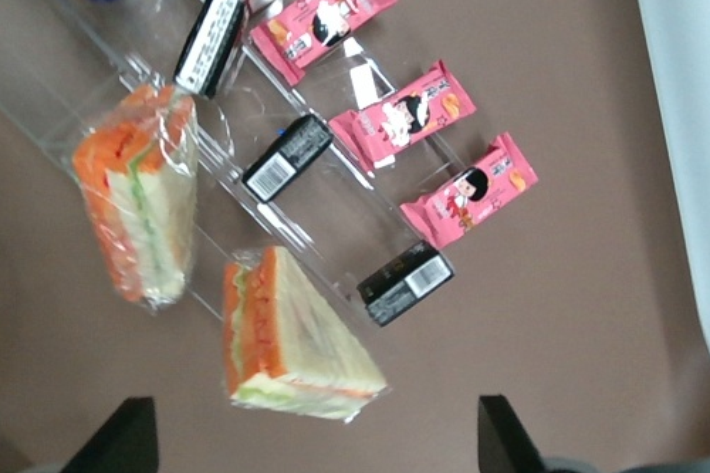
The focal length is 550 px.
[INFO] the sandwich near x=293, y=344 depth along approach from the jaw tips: 15.9 cm
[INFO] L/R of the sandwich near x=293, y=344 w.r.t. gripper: Left
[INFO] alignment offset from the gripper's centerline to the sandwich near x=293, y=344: Left 2.8 cm / down 4.3 cm
